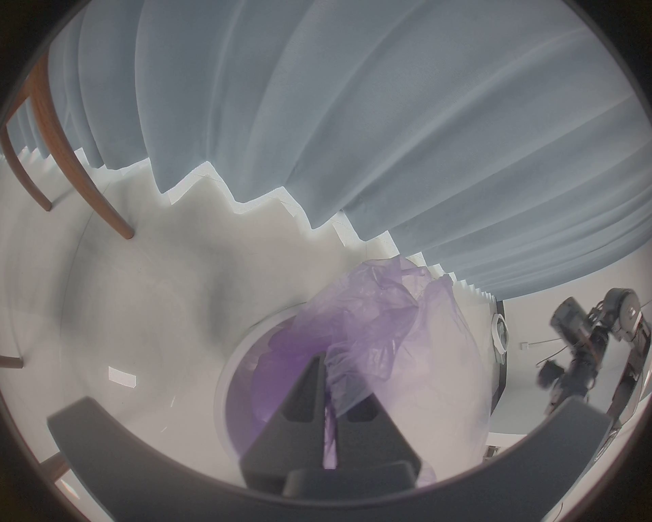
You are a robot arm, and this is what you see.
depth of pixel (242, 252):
14.9 inches.
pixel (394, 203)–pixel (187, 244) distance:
18.7 inches.
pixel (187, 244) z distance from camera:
12.5 inches.
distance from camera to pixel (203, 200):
14.0 inches.
